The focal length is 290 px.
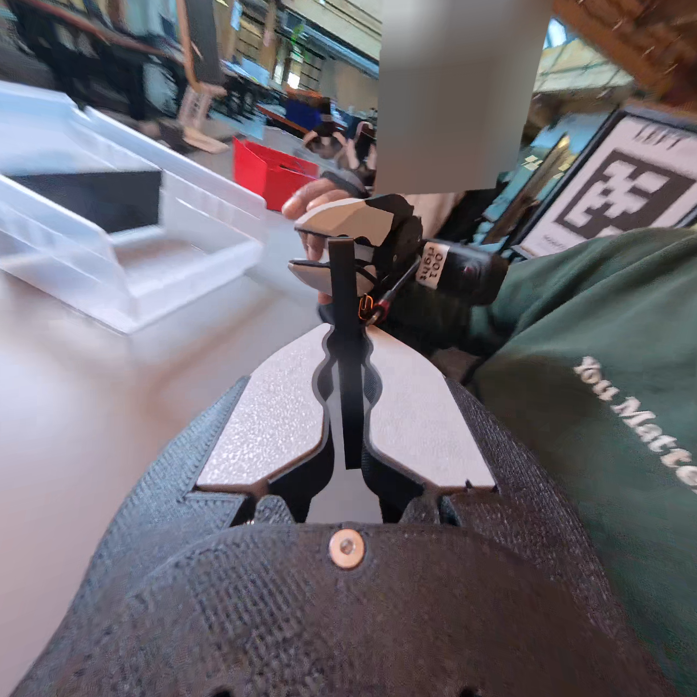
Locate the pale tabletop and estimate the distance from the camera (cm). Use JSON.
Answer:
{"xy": [94, 415], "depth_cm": 20.4}

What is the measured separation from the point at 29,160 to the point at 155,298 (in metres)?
0.302

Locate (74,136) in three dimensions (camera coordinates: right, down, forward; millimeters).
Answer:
(-356, -276, 381)

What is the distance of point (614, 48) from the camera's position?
3.885m

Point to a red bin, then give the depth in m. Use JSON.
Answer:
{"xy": [271, 173], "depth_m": 0.685}

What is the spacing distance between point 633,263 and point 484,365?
17.4 cm

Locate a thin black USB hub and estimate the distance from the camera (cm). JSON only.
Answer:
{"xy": [349, 395], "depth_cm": 13.3}

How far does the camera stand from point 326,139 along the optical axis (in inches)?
41.45

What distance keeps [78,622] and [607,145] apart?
34.40 inches

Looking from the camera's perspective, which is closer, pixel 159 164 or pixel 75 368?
pixel 75 368

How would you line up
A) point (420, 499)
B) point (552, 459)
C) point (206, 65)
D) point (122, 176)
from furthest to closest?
1. point (206, 65)
2. point (122, 176)
3. point (552, 459)
4. point (420, 499)

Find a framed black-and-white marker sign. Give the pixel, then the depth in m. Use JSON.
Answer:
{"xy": [622, 180], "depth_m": 0.557}

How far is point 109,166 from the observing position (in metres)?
0.389

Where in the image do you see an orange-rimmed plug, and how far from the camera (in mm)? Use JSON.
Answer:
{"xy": [366, 307], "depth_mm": 135}

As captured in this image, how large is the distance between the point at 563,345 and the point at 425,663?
33.1 cm

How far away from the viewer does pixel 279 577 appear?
4.6cm

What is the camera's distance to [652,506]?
0.629 feet

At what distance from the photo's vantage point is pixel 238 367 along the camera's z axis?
284mm

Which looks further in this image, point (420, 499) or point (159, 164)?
point (159, 164)

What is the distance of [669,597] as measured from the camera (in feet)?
0.557

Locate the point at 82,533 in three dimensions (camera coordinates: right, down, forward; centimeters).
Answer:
(-14.4, 10.0, 15.9)

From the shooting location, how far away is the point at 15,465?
169mm

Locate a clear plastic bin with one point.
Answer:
(113, 245)
